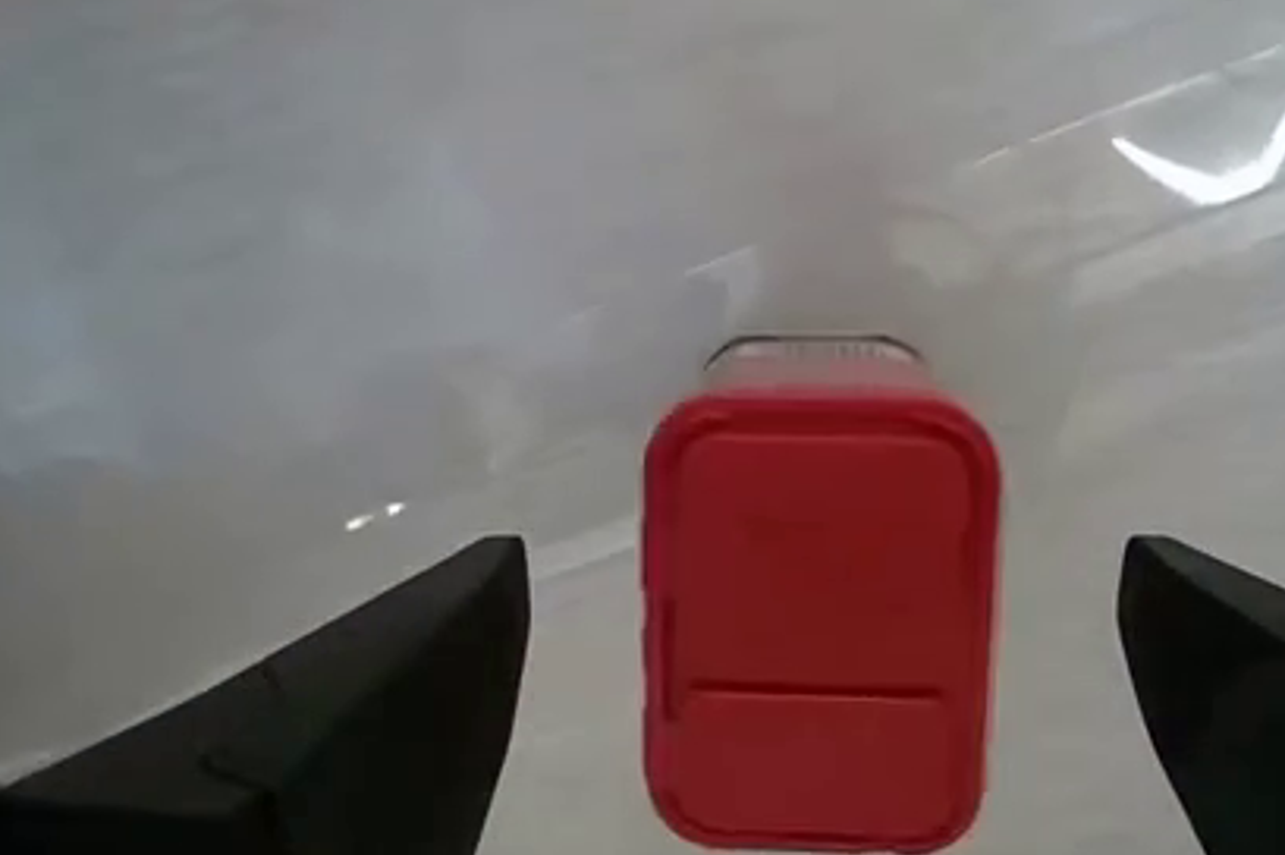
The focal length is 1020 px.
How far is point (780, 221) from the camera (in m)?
0.208
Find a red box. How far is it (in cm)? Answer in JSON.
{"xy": [821, 469], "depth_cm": 12.7}
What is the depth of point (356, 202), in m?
0.214
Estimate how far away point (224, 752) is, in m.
0.061
